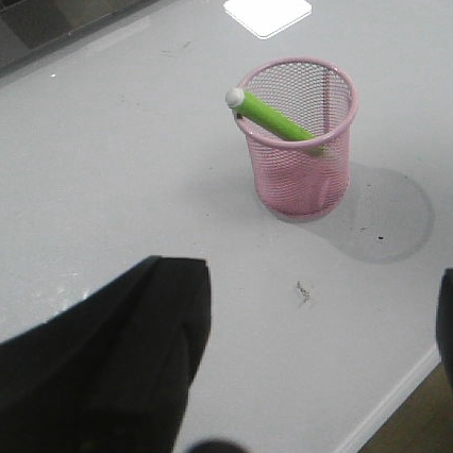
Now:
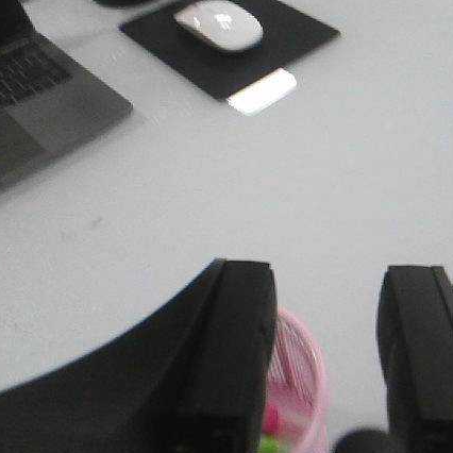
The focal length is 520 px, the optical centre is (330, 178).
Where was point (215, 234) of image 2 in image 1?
[272, 58]
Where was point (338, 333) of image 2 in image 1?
[358, 120]
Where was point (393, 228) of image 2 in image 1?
[402, 62]
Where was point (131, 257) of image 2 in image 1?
[212, 68]
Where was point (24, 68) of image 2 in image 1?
out of view
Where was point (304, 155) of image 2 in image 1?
[339, 12]
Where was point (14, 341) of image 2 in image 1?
[136, 110]
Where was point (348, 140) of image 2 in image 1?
[372, 4]
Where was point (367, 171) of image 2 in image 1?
[385, 25]
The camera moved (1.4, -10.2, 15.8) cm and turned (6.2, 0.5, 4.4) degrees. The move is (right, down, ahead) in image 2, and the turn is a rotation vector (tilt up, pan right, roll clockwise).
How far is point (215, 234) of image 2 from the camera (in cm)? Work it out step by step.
Match in image 1: (272, 58)
Lens distortion: small
Without the rotation = (272, 58) rotated by (-6.2, -0.5, -4.4) degrees = (262, 121)
Disparity in y = 121 − 234 = -113 px
Pixels from centre = 121 − 178 = -57 px
Depth = (focal length × move down − pixels from centre × move ahead) ÷ disparity = (520 × (-10.2) − (-57) × 15.8) ÷ (-113) = (-5304 − (-900.6)) ÷ (-113) = -4403.4 ÷ (-113) = 39.0 cm
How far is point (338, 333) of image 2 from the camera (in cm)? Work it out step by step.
Match in image 1: (358, 120)
Lens distortion: small
Without the rotation = (358, 120) rotated by (-6.2, -0.5, -4.4) degrees = (351, 175)
Disparity in y = 175 − 333 = -158 px
Pixels from centre = 175 − 178 = -3 px
Depth = (focal length × move down − pixels from centre × move ahead) ÷ disparity = (520 × (-10.2) − (-3) × 15.8) ÷ (-158) = (-5304 − (-47.4)) ÷ (-158) = -5256.6 ÷ (-158) = 33.3 cm
